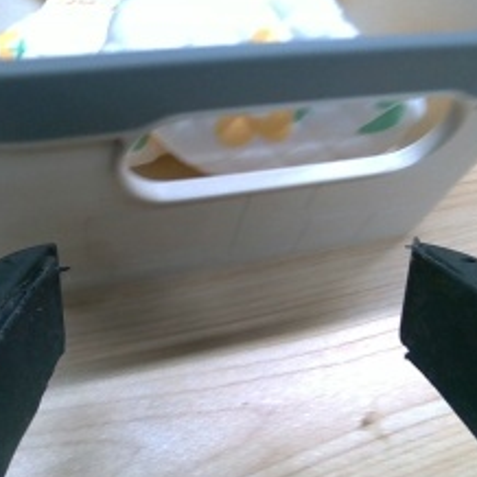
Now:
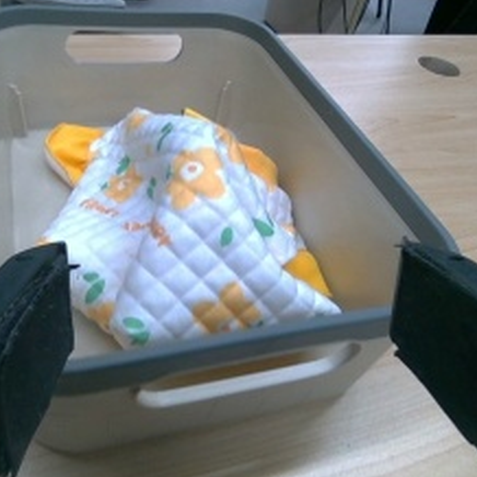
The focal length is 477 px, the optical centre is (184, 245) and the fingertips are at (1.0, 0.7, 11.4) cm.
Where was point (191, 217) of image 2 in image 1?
out of view
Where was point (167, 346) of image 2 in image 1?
[161, 54]
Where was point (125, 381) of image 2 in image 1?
[97, 123]
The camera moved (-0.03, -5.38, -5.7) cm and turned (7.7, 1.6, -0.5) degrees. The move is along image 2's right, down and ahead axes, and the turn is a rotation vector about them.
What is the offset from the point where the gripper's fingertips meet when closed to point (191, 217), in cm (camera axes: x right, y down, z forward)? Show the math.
Match in image 1: out of view, so can't triangulate
Depth ≈ 18.6 cm
Right of the camera = (x − centre x) × depth / focal length = (191 − 184) × 18.6 / 477 = 0.3 cm
Down from the camera = (y − centre y) × depth / focal length = (217 − 245) × 18.6 / 477 = -1.1 cm
Offset = (right, down, depth) − fingertips = (0.3, -1.1, 18.6) − (1.0, 0.7, 11.4) = (-0.7, -1.8, 7.2) cm
Between the fingers? no
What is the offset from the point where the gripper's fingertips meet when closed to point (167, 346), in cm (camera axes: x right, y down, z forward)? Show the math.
Match in image 1: (161, 54)
Lens distortion: small
With the camera's turn undone = (161, 54) rotated by (-7.7, -1.6, 0.5) degrees = (150, 125)
Shift in y = 125 − 346 = -221 px
Pixels from centre = 125 − 245 = -120 px
Depth = (focal length × move down − pixels from centre × move ahead) / shift = (477 × (-5.38) − (-120) × (-5.7)) / (-221) = (-2566.26 − 684) / (-221) = -3250.26 / (-221) = 14.7 cm
Right of the camera = (x − centre x) × depth / focal length = (167 − 184) × 14.7 / 477 = -0.5 cm
Down from the camera = (y − centre y) × depth / focal length = (346 − 245) × 14.7 / 477 = 3.1 cm
Offset = (right, down, depth) − fingertips = (-0.5, 3.1, 14.7) − (1.0, 0.7, 11.4) = (-1.5, 2.4, 3.3) cm
Between the fingers? no
